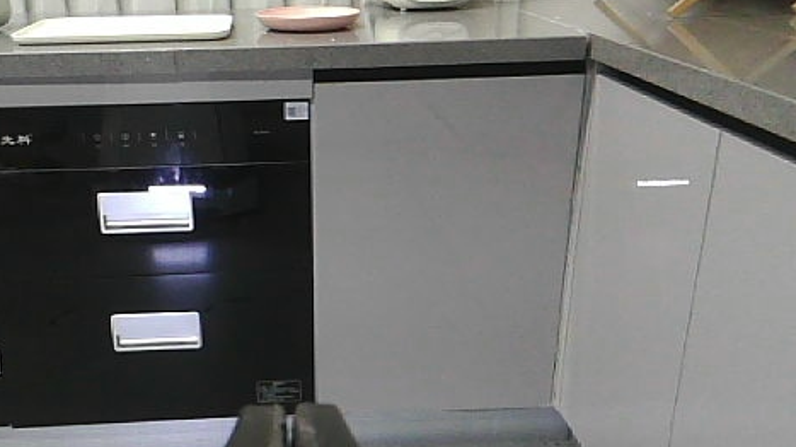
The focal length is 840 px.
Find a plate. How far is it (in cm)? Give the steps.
Location: (316, 14)
Edges: (258, 18), (357, 18)
Apparent size = 357 − 258 = 99 px
True size ≈ 18.0 cm
Distance = focal length × true size / apparent size = 840 × 18.0 / 99 = 152.7 cm
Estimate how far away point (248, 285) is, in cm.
154.5
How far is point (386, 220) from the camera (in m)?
1.50
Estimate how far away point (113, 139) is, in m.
1.43
